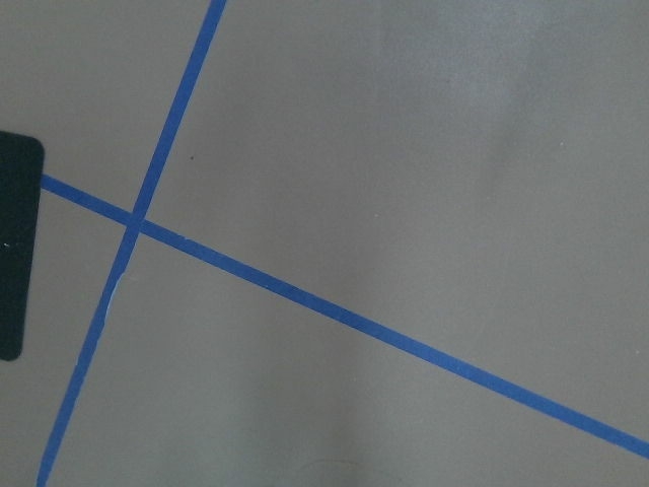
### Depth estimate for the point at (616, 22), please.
27.7 centimetres

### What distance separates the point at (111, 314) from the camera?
33.5 centimetres

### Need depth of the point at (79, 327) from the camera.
33.9 centimetres

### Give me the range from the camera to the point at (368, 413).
32.2 centimetres

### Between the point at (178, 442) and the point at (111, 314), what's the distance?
10.6 centimetres

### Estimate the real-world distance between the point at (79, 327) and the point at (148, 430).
9.1 centimetres

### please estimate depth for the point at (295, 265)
31.6 centimetres

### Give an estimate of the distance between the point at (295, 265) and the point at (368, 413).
11.4 centimetres

